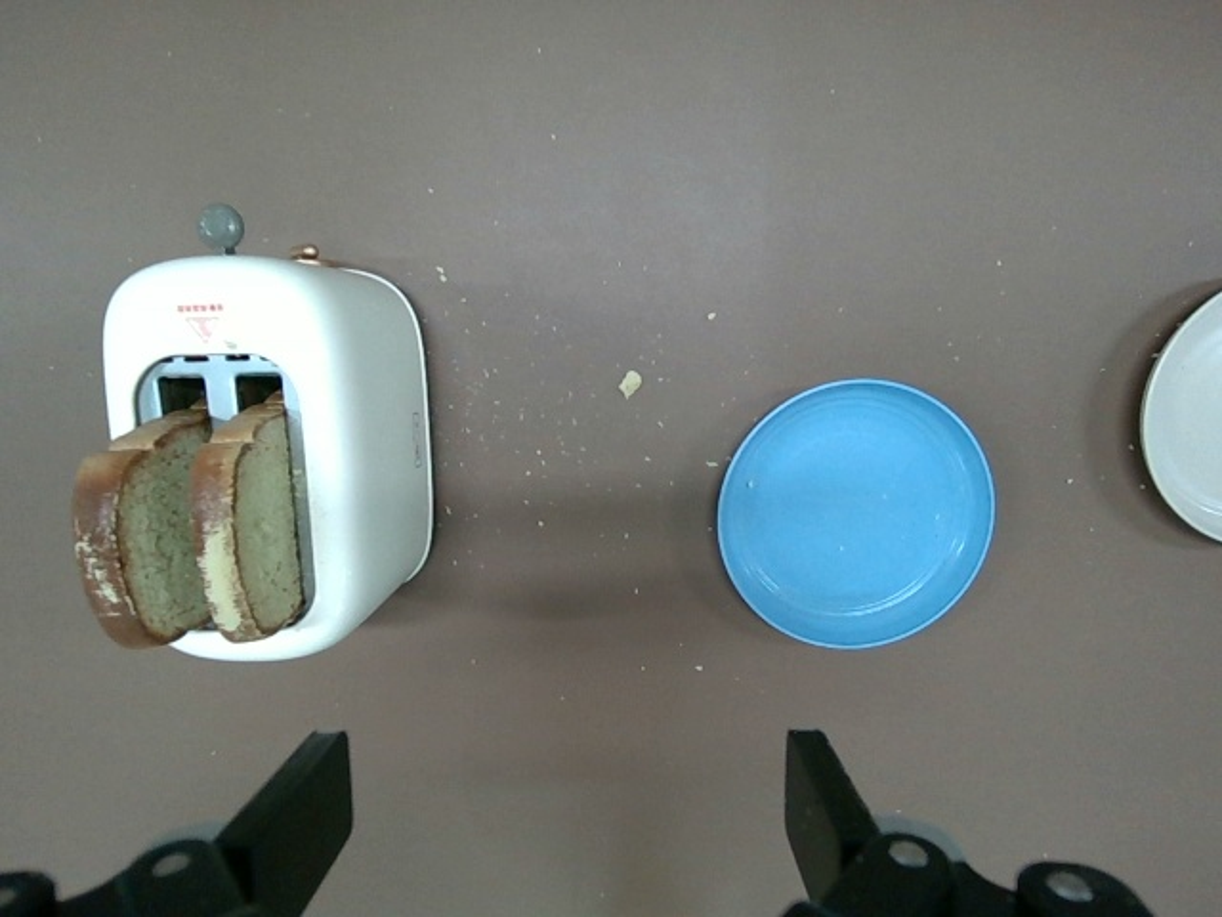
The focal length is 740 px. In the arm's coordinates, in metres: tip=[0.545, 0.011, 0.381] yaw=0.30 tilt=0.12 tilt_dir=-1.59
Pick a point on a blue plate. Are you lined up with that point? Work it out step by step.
Blue plate: at (854, 511)
Spot straight below the gripper: (622, 447)
Gap right in the picture ≈ 0.170 m
Gap up in the picture ≈ -0.048 m
Picture right, in the arm's axes = (cos(yaw), sin(yaw)) = (cos(0.30), sin(0.30)) = (0.955, 0.296)
Picture up, in the arm's axes = (-sin(yaw), cos(yaw)) = (-0.296, 0.955)
Move = gap right · picture right + gap up · picture up = 0.170 · (0.955, 0.296) + (-0.048) · (-0.296, 0.955) = (0.177, 0.004) m
Goal = tip + move = (0.545, 0.011) + (0.177, 0.004) = (0.722, 0.015) m
Distance to move = √(0.177² + 0.004²) = 0.177 m
Lined up (within 0.02 m)? 0.177 ≥ 0.02, so no
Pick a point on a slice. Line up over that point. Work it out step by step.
Slice: at (134, 533)
Spot straight below the gripper: (622, 447)
Gap right in the picture ≈ -0.213 m
Gap up in the picture ≈ 0.001 m
Picture right, in the arm's axes = (cos(yaw), sin(yaw)) = (cos(0.30), sin(0.30)) = (0.955, 0.296)
Picture up, in the arm's axes = (-sin(yaw), cos(yaw)) = (-0.296, 0.955)
Move = gap right · picture right + gap up · picture up = -0.213 · (0.955, 0.296) + 0.001 · (-0.296, 0.955) = (-0.204, -0.062) m
Goal = tip + move = (0.545, 0.011) + (-0.204, -0.062) = (0.341, -0.051) m
Distance to move = √((-0.204)² + (-0.062)²) = 0.213 m
Lined up before moving (within 0.02 m)? 0.213 ≥ 0.02, so no
